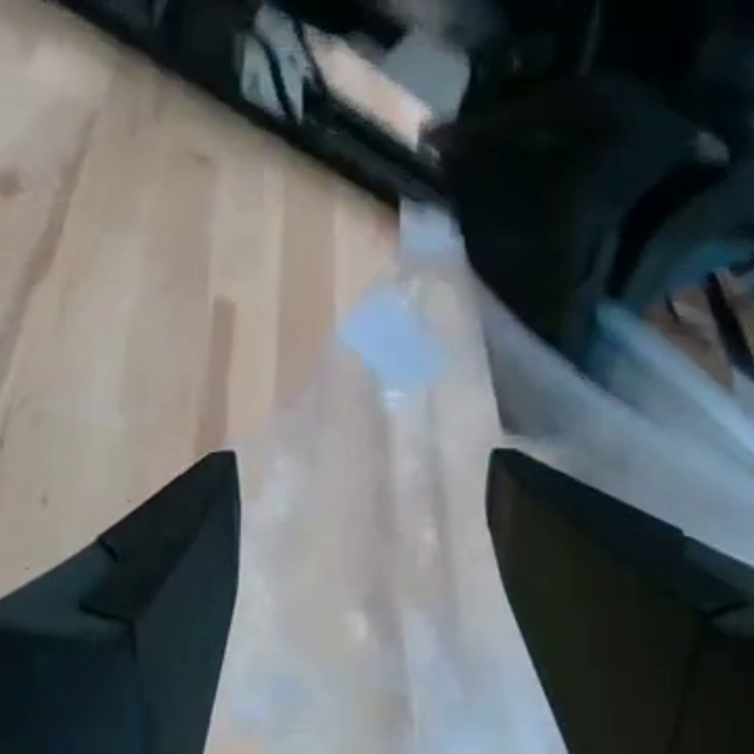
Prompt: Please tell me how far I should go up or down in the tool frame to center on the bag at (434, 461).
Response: down 153 millimeters

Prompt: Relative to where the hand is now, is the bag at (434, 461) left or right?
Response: right

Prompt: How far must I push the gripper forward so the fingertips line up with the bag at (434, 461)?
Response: 298 millimeters

